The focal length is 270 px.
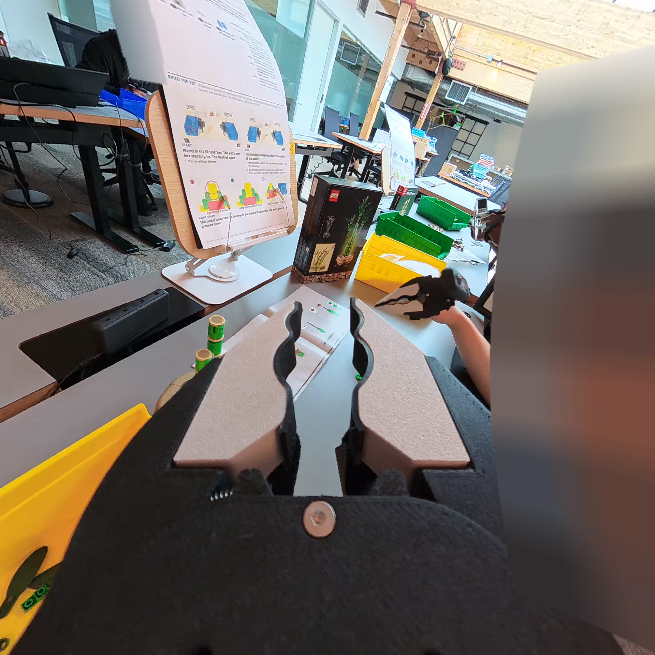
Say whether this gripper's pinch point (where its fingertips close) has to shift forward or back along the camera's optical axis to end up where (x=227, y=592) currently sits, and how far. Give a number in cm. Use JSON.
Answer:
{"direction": "back", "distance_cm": 11.1}

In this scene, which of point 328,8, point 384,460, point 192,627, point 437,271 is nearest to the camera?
point 192,627

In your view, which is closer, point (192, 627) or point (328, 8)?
point (192, 627)

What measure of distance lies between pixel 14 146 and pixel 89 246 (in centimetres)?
171.6

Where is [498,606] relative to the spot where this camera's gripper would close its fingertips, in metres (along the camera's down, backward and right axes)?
(0.055, 0.112, 0.026)

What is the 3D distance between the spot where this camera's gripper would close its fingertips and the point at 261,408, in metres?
0.09

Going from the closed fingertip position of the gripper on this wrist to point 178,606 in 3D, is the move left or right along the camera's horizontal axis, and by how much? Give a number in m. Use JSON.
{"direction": "left", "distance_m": 0.021}

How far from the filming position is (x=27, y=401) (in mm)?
356

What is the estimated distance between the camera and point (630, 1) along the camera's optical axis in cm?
393.5

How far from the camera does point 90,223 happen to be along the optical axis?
184.3 centimetres

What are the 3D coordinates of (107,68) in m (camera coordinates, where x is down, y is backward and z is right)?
(-1.531, -1.624, -1.297)

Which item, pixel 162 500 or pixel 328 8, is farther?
pixel 328 8

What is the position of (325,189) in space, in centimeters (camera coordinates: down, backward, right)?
(-31.1, -61.8, -0.4)

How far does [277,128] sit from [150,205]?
224.7 centimetres

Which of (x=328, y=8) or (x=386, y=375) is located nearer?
(x=386, y=375)

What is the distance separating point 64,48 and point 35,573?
3.08 meters

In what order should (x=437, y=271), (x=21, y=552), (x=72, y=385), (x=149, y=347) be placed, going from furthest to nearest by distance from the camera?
(x=437, y=271)
(x=149, y=347)
(x=72, y=385)
(x=21, y=552)

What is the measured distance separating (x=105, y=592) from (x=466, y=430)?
7.6cm

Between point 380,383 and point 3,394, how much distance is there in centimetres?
50.3

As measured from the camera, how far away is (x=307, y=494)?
367 mm

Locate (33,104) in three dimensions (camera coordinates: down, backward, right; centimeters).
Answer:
(-85.8, -105.9, -113.2)

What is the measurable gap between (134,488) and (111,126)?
1.99 meters

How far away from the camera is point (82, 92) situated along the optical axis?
3.958 feet

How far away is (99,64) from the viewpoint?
63.22 inches

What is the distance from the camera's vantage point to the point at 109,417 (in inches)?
14.32

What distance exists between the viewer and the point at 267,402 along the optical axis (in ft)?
0.26

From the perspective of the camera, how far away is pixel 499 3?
4250mm
